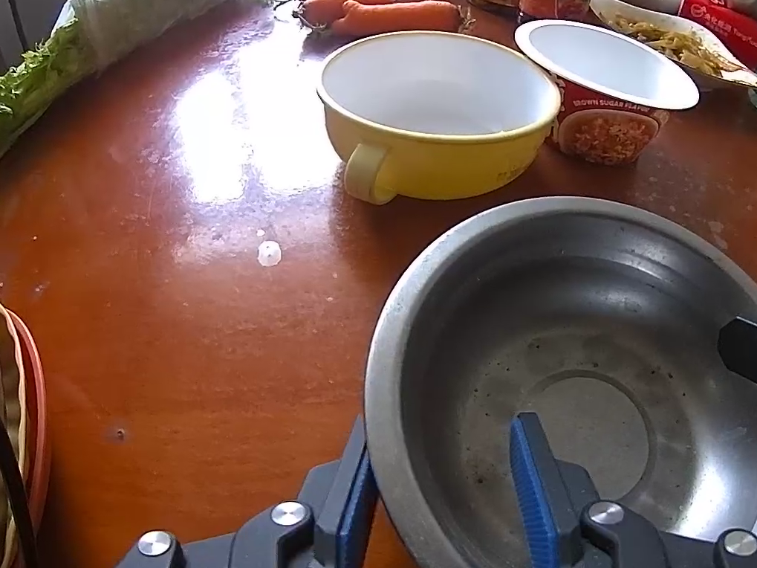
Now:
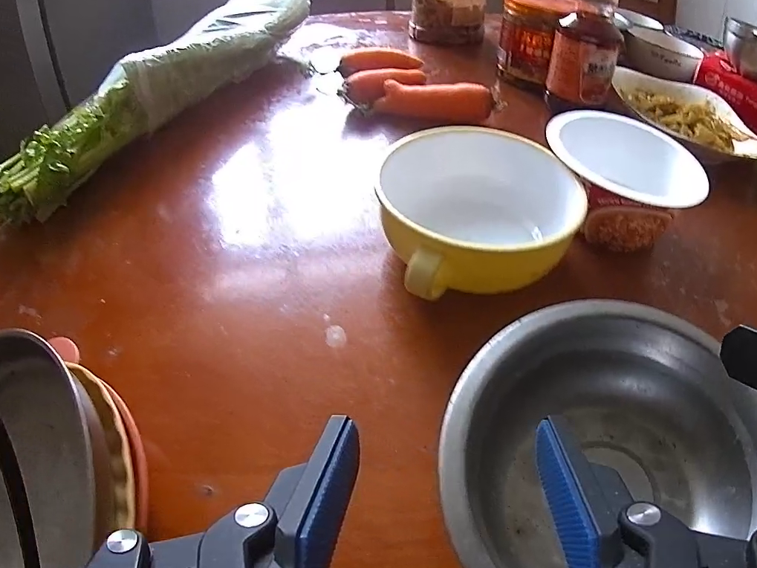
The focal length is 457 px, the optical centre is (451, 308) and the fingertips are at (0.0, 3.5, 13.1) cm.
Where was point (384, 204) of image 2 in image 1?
[326, 102]
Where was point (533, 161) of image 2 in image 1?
[500, 63]
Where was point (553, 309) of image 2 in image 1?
[520, 204]
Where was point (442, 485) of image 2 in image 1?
[368, 416]
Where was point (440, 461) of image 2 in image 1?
[366, 381]
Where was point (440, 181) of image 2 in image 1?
[395, 84]
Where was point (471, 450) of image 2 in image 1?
[409, 368]
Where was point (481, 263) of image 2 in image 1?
[433, 157]
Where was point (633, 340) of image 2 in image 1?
[617, 247]
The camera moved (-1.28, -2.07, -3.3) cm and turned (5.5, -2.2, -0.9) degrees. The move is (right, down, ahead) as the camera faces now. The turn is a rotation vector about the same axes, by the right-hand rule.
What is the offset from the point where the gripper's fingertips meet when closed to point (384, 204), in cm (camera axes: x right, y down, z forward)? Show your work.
Match in image 1: (326, 102)
Lens distortion: too large to triangulate
Depth ≈ 21.1 cm
Right of the camera = (x - centre x) × depth / focal length = (384 - 451) × 21.1 / 457 = -3.1 cm
Down from the camera = (y - centre y) × depth / focal length = (204 - 308) × 21.1 / 457 = -4.8 cm
Offset = (right, down, depth) - fingertips = (-3.1, -4.8, 21.1) - (0.0, 3.5, 13.1) = (-3.1, -8.3, 8.0) cm
Would the fingertips close on that exact spot? no
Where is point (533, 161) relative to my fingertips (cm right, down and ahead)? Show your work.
Match in image 1: (500, 63)
Lens distortion: too large to triangulate
Depth ≈ 26.4 cm
Right of the camera ≈ 4.9 cm
Down from the camera ≈ -8.9 cm
Offset = (right, down, depth) - fingertips = (4.9, -8.9, 26.4) - (0.0, 3.5, 13.1) = (4.9, -12.4, 13.3) cm
Would the fingertips close on that exact spot? no
